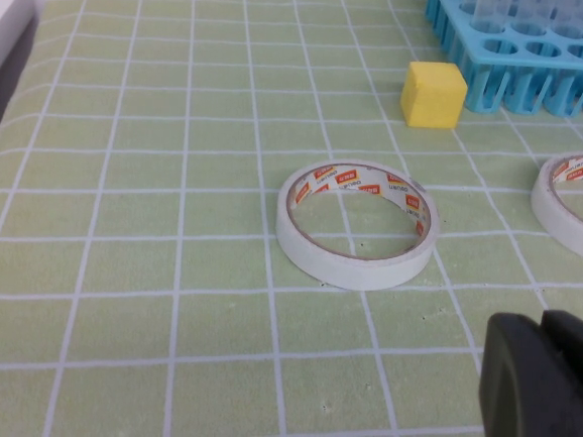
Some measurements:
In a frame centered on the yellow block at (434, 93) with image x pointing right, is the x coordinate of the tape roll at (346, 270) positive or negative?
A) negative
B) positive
A) negative
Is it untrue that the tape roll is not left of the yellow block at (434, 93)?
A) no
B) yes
B) yes
